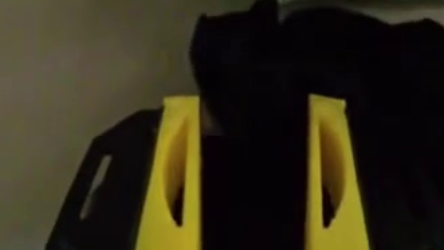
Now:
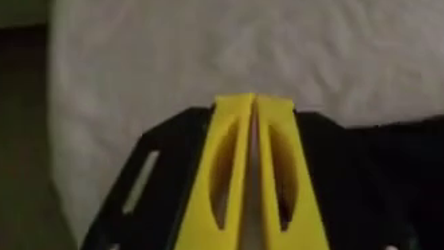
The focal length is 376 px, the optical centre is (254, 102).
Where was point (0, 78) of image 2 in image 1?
hidden
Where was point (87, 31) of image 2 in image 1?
out of view
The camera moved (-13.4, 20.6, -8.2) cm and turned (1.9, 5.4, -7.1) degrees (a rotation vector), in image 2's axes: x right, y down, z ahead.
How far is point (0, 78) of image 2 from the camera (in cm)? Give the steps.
Match in image 1: hidden, so can't triangulate
Depth ≈ 111.8 cm
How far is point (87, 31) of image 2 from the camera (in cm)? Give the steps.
Match in image 1: out of view, so can't triangulate
Depth ≈ 27.1 cm
